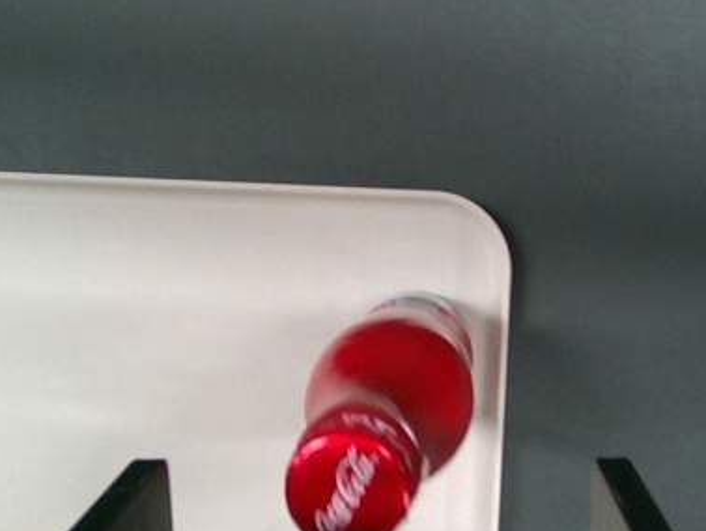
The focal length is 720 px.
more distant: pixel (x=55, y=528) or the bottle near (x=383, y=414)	Pixel (x=55, y=528).
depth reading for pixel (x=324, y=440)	15.6 cm.
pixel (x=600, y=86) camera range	31.8 cm.
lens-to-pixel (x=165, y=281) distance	34.6 cm.
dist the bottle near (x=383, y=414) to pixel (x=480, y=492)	19.1 cm.
